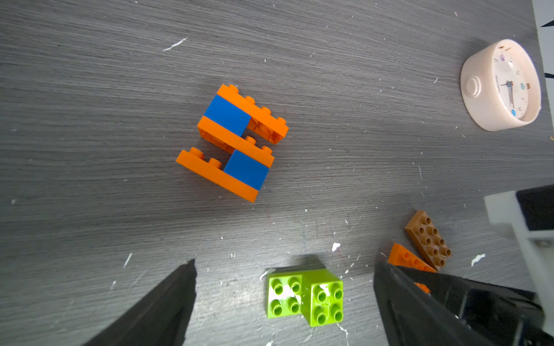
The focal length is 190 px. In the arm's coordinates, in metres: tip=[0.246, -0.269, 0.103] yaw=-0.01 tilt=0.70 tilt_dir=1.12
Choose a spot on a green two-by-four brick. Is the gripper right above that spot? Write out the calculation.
Green two-by-four brick: at (306, 292)
Spot straight below the gripper: (247, 240)
Offset right in the image ≈ 0.049 m
Offset up in the image ≈ -0.041 m
Image right, in the arm's axes = (cos(yaw), sin(yaw)) = (cos(-0.01), sin(-0.01)) = (1.000, -0.010)
Image up, in the arm's axes = (-sin(yaw), cos(yaw)) = (0.010, 1.000)
Move = offset right × image right + offset up × image up = 0.049 × (1.000, -0.010) + (-0.041) × (0.010, 1.000) = (0.049, -0.041) m
New position = tip + move = (0.246, -0.269) + (0.049, -0.041) = (0.295, -0.310) m
Distance to move = √(0.049² + (-0.041)²) = 0.064 m
Lined up (within 0.02 m)? 0.064 ≥ 0.02, so no
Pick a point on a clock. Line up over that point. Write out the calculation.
Clock: at (499, 77)
Spot straight below the gripper: (247, 240)
Offset right in the image ≈ 0.362 m
Offset up in the image ≈ 0.202 m
Image right, in the arm's axes = (cos(yaw), sin(yaw)) = (cos(-0.01), sin(-0.01)) = (1.000, -0.010)
Image up, in the arm's axes = (-sin(yaw), cos(yaw)) = (0.010, 1.000)
Move = offset right × image right + offset up × image up = 0.362 × (1.000, -0.010) + 0.202 × (0.010, 1.000) = (0.364, 0.198) m
New position = tip + move = (0.246, -0.269) + (0.364, 0.198) = (0.610, -0.071) m
Distance to move = √(0.364² + 0.198²) = 0.414 m
Lined up already (within 0.02 m)? 0.414 ≥ 0.02, so no
